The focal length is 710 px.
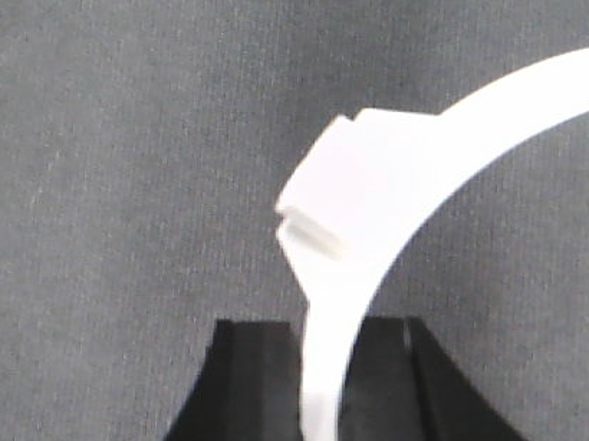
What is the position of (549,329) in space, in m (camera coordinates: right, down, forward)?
(0.094, 0.040, 0.263)

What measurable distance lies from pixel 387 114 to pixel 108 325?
0.195m

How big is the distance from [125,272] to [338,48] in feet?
0.400

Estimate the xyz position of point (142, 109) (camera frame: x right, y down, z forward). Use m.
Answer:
(-0.061, -0.045, 0.286)

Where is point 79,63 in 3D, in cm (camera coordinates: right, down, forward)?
(-8.7, -6.4, 29.0)

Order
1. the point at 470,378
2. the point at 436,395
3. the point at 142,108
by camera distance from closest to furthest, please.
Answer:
the point at 436,395 < the point at 470,378 < the point at 142,108

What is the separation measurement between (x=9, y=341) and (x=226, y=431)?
0.735 ft

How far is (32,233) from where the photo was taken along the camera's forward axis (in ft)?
0.947

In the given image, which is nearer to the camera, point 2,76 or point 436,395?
point 436,395

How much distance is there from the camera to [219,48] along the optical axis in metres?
0.284

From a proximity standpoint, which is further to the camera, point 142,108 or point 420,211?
point 142,108

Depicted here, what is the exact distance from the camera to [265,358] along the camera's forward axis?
0.335 ft

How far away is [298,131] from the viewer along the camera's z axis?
27.9 centimetres

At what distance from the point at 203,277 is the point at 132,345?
0.037 m

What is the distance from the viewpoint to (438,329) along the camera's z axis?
26.8 centimetres

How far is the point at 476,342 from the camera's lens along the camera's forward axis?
0.266 m

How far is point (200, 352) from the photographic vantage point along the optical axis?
278 millimetres

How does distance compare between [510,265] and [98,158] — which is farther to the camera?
[98,158]

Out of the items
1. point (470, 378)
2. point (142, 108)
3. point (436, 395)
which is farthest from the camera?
point (142, 108)

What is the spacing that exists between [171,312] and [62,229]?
5.5 centimetres

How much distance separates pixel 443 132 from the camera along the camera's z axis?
4.04 inches

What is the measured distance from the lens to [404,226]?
0.326ft

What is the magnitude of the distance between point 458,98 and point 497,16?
0.036 meters
